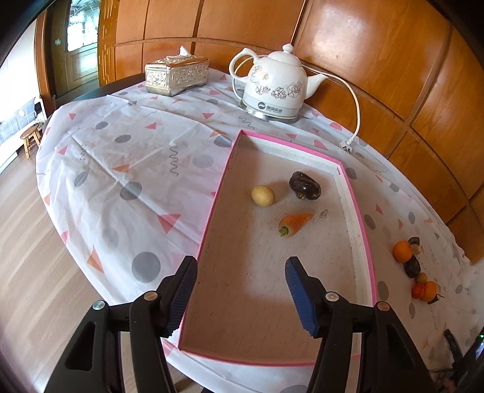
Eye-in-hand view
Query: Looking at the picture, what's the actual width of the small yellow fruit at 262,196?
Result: 2.7 centimetres
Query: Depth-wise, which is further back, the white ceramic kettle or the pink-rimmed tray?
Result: the white ceramic kettle
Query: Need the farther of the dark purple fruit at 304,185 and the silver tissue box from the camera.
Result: the silver tissue box
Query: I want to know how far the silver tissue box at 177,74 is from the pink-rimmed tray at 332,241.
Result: 50.9 centimetres
